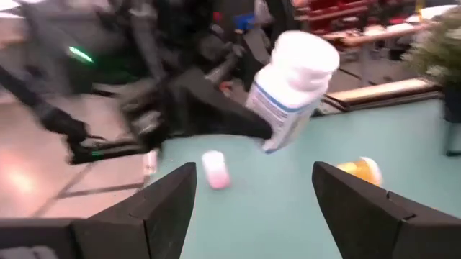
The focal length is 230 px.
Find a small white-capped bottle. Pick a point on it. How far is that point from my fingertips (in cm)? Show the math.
Where the fingertips would meet: at (254, 170), depth ≈ 10.9 cm
Small white-capped bottle: at (289, 89), depth ≈ 15.6 cm
Ahead = object depth − fingertip depth = 15.6 − 10.9 = 4.7 cm
Right of the fingertips ≈ 2.8 cm
Down from the fingertips ≈ -4.6 cm
Straight-line distance = √(ahead² + right² + down²) = √(4.7² + 2.8² + (-4.6)²) = 7.1 cm
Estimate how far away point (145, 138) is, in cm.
17.9
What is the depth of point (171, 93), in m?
0.177
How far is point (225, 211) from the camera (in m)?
0.352
